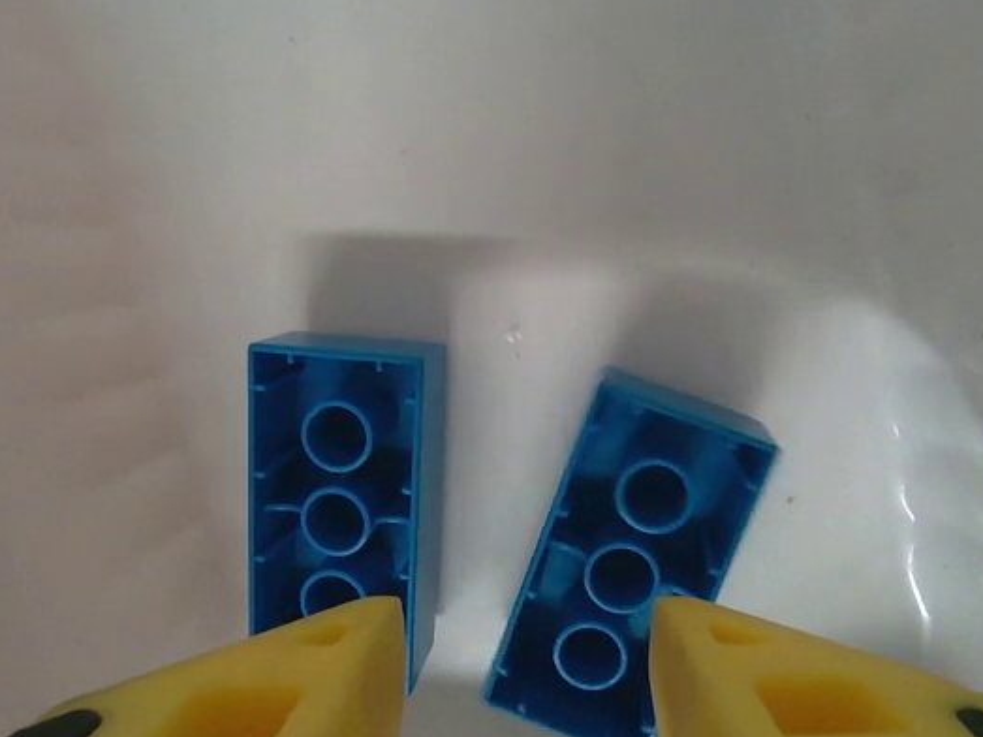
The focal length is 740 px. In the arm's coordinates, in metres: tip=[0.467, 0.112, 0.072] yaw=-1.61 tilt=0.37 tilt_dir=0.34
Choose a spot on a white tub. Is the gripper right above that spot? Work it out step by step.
White tub: at (771, 153)
Spot straight below the gripper: (555, 533)
Offset right in the image ≈ 0.038 m
Offset up in the image ≈ 0.068 m
Image right, in the arm's axes = (cos(yaw), sin(yaw)) = (cos(-1.61), sin(-1.61)) = (-0.039, -0.999)
Image up, in the arm's axes = (-sin(yaw), cos(yaw)) = (0.999, -0.039)
Move = offset right × image right + offset up × image up = 0.038 × (-0.039, -0.999) + 0.068 × (0.999, -0.039) = (0.066, -0.041) m
Target = tip + move = (0.467, 0.112) + (0.066, -0.041) = (0.533, 0.071) m
Length of the move = √(0.066² + (-0.041)²) = 0.078 m
Lined up (within 0.02 m)? 0.078 ≥ 0.02, so no
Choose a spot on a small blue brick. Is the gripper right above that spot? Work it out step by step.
Small blue brick: at (666, 472)
Spot straight below the gripper: (555, 533)
Offset right in the image ≈ 0.019 m
Offset up in the image ≈ 0.012 m
Image right, in the arm's axes = (cos(yaw), sin(yaw)) = (cos(-1.61), sin(-1.61)) = (-0.039, -0.999)
Image up, in the arm's axes = (-sin(yaw), cos(yaw)) = (0.999, -0.039)
Move = offset right × image right + offset up × image up = 0.019 × (-0.039, -0.999) + 0.012 × (0.999, -0.039) = (0.011, -0.019) m
Target = tip + move = (0.467, 0.112) + (0.011, -0.019) = (0.478, 0.093) m
Length of the move = √(0.011² + (-0.019)²) = 0.022 m
Lined up (within 0.02 m)? 0.022 ≥ 0.02, so no
